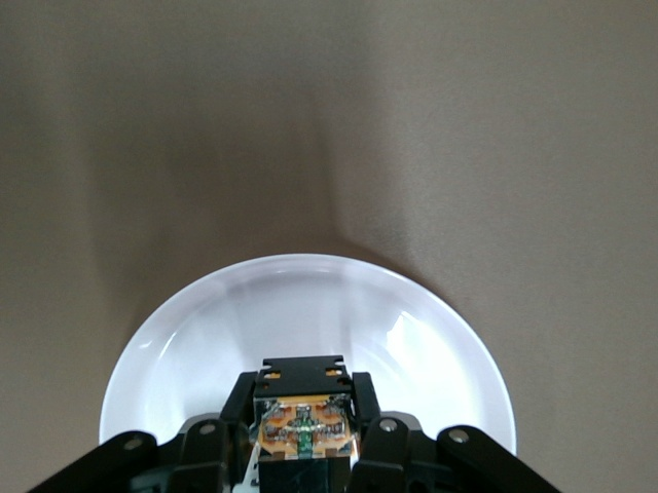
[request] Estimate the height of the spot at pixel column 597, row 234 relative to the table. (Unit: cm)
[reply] About 0.0 cm.
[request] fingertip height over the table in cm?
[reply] About 2.3 cm.
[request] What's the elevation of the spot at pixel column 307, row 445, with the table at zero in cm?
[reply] About 5.1 cm.
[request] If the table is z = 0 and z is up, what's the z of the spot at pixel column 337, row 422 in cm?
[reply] About 4.8 cm.
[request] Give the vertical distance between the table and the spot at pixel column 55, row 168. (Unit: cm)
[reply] About 0.0 cm.
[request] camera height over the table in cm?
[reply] About 17.5 cm.
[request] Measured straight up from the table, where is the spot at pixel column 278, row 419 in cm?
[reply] About 5.0 cm.
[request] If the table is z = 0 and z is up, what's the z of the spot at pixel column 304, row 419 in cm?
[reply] About 5.0 cm.
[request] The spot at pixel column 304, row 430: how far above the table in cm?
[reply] About 5.0 cm.
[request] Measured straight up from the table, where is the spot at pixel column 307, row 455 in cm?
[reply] About 5.2 cm.
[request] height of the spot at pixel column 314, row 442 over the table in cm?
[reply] About 5.1 cm.
